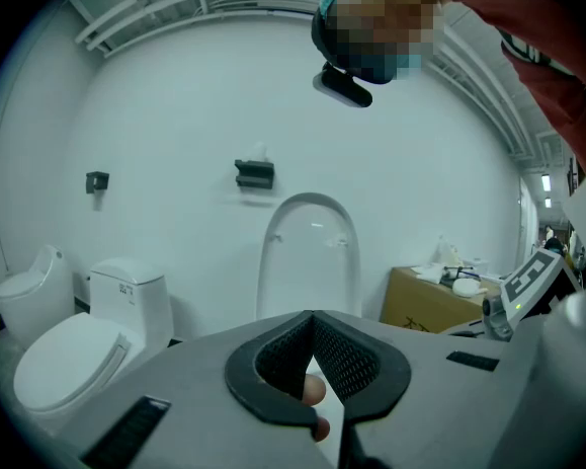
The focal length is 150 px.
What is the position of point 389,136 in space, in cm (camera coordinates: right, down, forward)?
(55.2, -58.6, 70.1)

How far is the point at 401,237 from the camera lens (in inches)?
29.79

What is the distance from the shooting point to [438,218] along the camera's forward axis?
77.6 cm

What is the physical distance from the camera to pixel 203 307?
2.318ft

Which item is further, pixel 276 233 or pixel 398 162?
pixel 398 162

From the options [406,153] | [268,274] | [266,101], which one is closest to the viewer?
[268,274]

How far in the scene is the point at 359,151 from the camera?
27.45 inches

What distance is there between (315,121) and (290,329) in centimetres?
87.2

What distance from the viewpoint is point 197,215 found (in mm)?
668

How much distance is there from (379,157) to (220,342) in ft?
3.112

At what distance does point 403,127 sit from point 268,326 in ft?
3.927

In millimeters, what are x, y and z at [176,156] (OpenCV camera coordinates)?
(-591, -387, 629)

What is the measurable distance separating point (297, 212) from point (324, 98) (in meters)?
0.691

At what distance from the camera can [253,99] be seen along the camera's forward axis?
24.92 inches

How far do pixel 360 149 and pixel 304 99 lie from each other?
0.405 m

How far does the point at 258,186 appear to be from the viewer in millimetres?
668

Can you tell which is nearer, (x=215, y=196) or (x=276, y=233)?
(x=276, y=233)

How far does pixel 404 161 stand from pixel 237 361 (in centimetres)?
107.7

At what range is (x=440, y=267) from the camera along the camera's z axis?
60.0cm

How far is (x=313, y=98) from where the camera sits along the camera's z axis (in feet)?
2.145

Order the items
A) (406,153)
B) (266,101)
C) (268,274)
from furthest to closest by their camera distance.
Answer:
(406,153), (266,101), (268,274)

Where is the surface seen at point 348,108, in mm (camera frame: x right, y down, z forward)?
(293, -705, 672)
